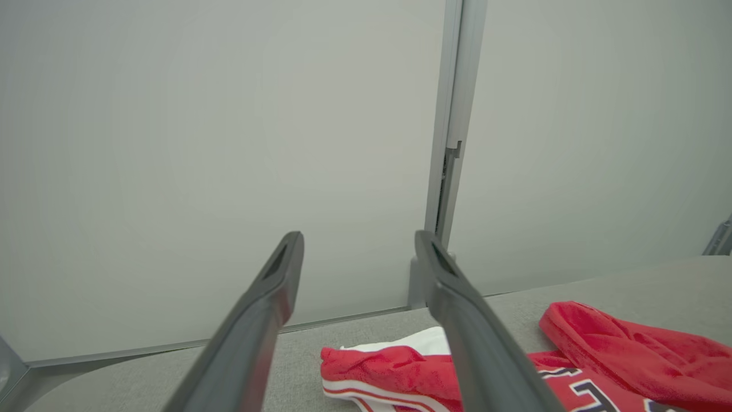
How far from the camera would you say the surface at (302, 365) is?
Looks like 11.0 in.
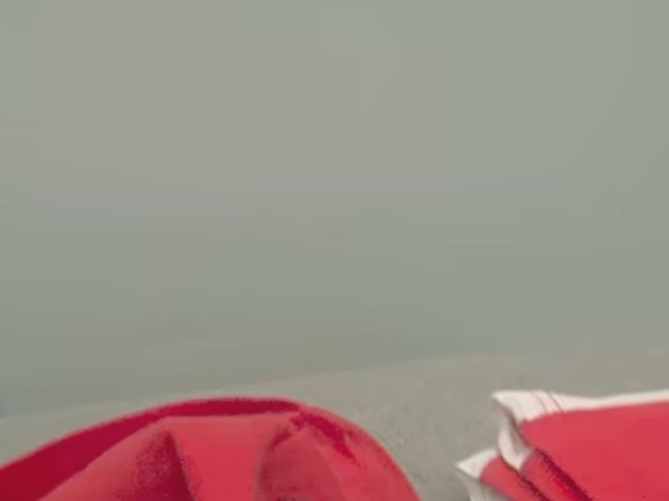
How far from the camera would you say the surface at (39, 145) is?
Looks like 21.9 in.
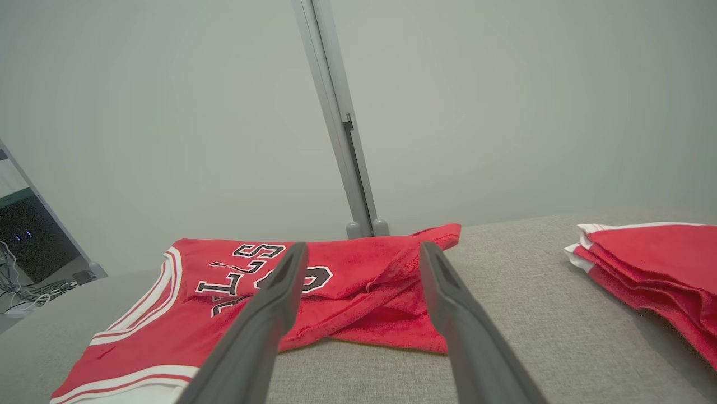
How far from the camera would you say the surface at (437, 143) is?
Looks like 23.2 in.
